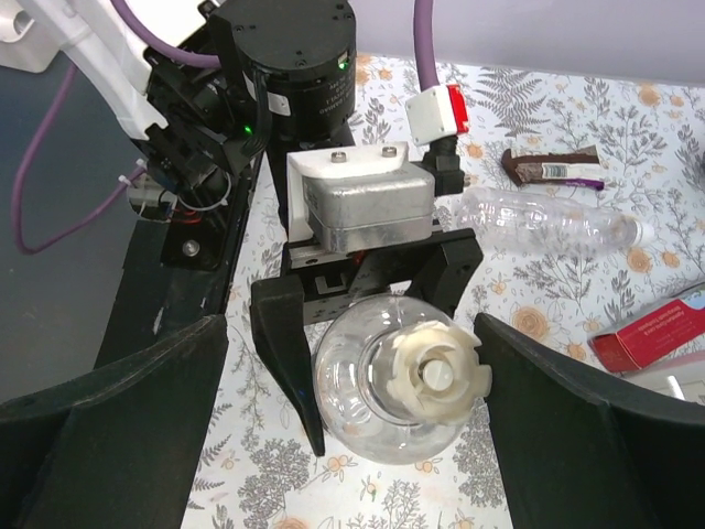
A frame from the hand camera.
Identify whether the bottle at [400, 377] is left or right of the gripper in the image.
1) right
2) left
1
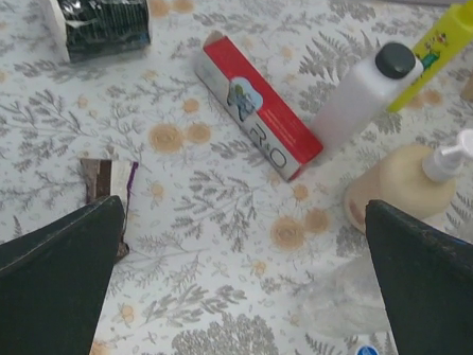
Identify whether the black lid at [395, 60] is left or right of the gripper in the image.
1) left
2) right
2
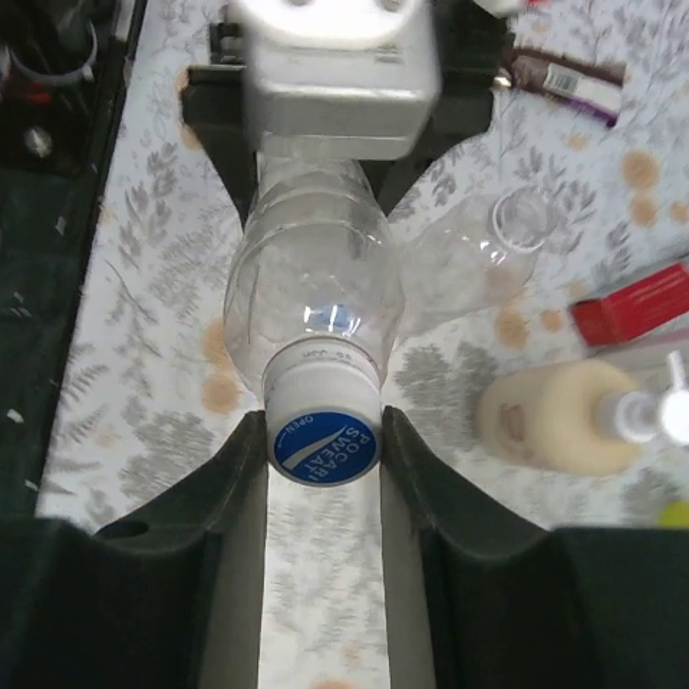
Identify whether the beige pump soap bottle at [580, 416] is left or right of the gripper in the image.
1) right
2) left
1
